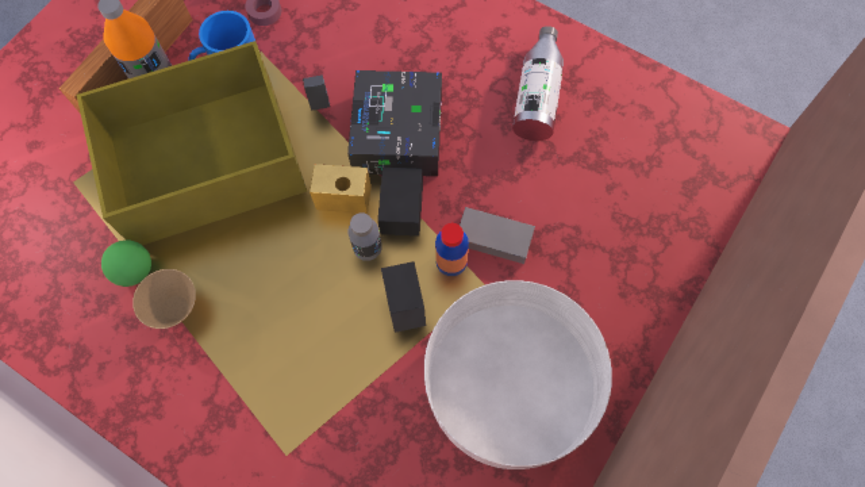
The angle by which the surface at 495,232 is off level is 0°.
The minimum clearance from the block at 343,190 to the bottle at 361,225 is 3.3 centimeters.
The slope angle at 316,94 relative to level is 90°.
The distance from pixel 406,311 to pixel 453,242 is 11.1 centimeters.
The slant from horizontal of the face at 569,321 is 85°.
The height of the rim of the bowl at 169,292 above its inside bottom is 4.5 centimeters.
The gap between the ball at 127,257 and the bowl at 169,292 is 1.4 centimeters.
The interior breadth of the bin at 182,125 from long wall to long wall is 19.8 centimeters.
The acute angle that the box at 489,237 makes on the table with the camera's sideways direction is 17°.
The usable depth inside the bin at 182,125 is 10.5 centimeters.
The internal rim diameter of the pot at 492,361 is 23.3 centimeters.
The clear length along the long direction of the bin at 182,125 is 25.9 centimeters.
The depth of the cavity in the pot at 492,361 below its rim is 9.2 centimeters.
